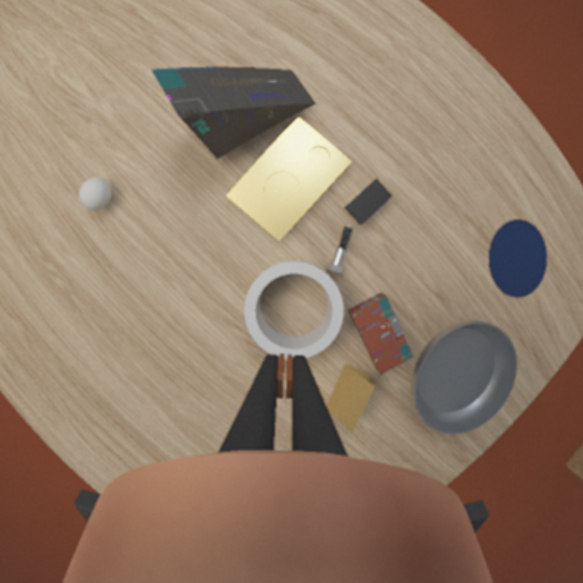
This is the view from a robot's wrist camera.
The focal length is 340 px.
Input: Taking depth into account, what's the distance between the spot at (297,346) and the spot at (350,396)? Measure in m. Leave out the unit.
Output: 0.090
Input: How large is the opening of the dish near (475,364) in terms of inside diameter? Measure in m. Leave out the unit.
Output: 0.141
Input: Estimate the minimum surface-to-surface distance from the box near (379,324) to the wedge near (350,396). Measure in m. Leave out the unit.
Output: 0.012
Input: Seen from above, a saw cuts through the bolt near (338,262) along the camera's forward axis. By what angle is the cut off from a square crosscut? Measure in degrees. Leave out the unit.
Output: 72
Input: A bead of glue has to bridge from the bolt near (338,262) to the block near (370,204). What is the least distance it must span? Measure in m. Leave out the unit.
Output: 0.009
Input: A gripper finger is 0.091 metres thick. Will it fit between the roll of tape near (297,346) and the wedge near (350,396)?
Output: nope
